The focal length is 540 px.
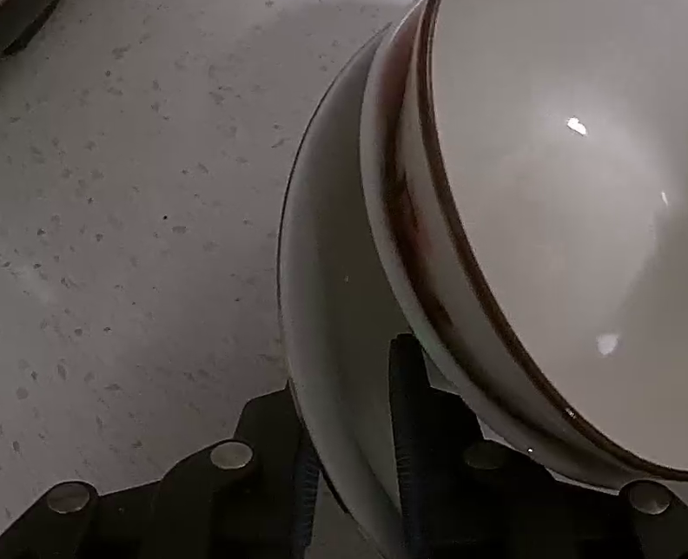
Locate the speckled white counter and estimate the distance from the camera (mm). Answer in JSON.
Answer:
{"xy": [75, 224], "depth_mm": 136}

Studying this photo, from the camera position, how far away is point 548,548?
5.9 cm

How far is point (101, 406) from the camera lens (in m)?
0.13

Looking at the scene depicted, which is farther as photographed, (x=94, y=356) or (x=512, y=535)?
(x=94, y=356)

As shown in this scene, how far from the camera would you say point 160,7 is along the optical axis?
0.490 feet

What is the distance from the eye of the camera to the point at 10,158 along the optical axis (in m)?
0.13

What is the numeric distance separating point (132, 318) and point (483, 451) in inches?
3.88

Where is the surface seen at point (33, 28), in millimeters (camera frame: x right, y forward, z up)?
(-101, 137, 77)

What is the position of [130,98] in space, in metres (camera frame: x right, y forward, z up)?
(-0.064, 0.145, 0.052)

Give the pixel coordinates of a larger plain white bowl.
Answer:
[336,284]

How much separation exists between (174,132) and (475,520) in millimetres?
128

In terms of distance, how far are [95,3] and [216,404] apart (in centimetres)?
13.1

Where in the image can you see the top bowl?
(623, 195)

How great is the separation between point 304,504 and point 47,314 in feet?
0.31

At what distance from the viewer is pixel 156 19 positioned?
0.489 ft

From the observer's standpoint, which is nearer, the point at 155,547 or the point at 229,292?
the point at 155,547

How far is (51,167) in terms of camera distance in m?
0.14

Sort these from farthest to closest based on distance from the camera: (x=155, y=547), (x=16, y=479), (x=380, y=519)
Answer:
(x=16, y=479), (x=380, y=519), (x=155, y=547)

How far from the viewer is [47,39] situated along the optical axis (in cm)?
14.0

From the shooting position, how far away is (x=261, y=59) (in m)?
0.15
